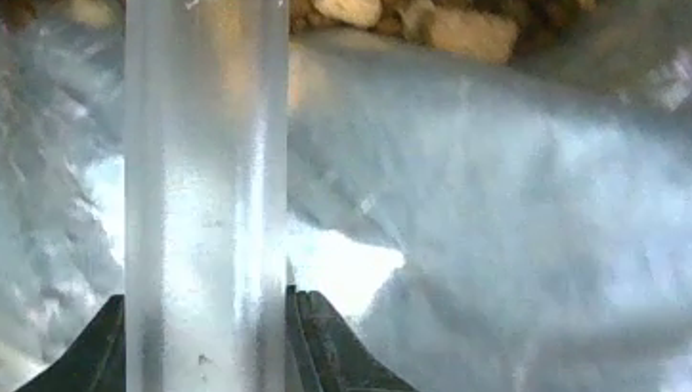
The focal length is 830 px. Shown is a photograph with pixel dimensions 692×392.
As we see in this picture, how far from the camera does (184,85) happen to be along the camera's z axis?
116 millimetres

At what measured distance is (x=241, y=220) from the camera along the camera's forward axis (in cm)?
11.6

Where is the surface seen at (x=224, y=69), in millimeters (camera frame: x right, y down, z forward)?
(-18, -18, 117)

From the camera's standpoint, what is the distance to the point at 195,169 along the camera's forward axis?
11.5 cm

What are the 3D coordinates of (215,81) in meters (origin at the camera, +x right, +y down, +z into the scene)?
(-0.019, -0.016, 0.117)

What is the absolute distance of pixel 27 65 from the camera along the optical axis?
179mm

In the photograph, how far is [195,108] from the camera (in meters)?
0.12

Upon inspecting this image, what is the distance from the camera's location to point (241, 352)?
11.5 cm

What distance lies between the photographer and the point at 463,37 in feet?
0.58

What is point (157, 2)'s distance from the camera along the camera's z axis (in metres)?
0.12

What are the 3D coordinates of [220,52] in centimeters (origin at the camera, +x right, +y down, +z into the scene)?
(-1.8, -2.0, 11.7)

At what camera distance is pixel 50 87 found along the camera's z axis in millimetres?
178
